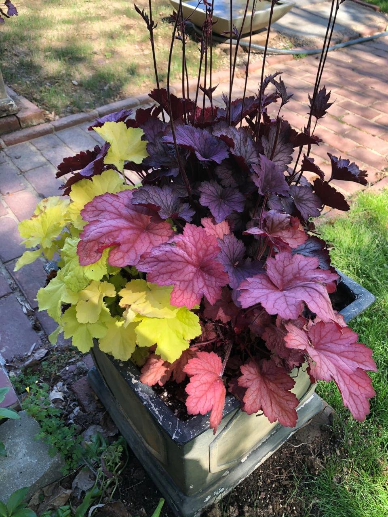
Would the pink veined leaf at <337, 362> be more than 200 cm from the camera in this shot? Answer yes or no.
No.
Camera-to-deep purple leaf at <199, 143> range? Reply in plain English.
Close to 99.4 cm.
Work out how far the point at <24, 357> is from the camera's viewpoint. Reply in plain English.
Its depth is about 143.0 cm.
